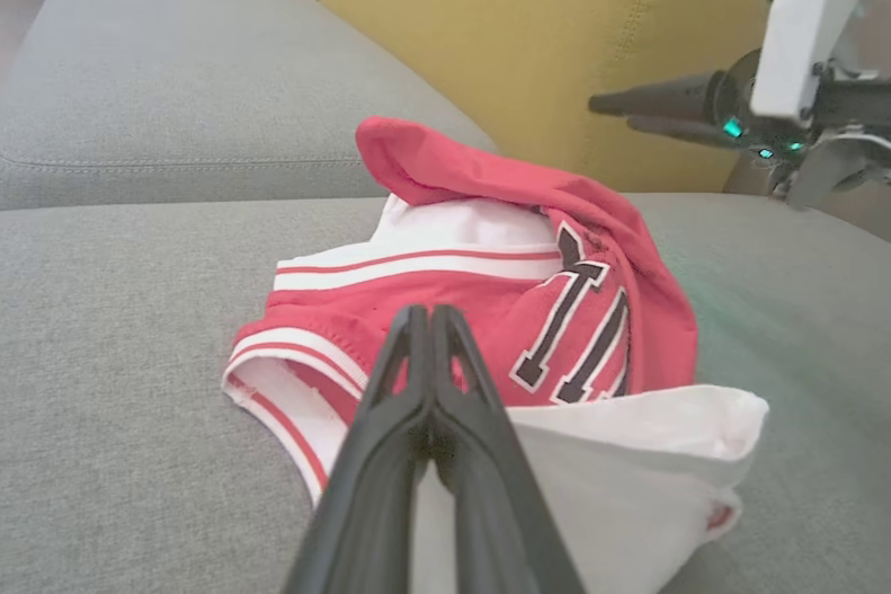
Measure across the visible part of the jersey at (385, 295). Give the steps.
Physical size ≈ 20.2 cm
Edges: (236, 343), (640, 216)
Apparent size = √((640 − 236)² + (343 − 216)²) = 423 px
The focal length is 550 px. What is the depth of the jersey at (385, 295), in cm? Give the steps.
Distance = focal length × physical size / apparent size = 550 × 20.2 / 423 = 26.3 cm
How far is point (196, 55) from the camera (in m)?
0.649
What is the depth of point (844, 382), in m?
0.307
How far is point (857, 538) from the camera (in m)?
0.221
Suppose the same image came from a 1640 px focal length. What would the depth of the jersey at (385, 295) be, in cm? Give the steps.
Distance = focal length × physical size / apparent size = 1640 × 20.2 / 423 = 78.3 cm
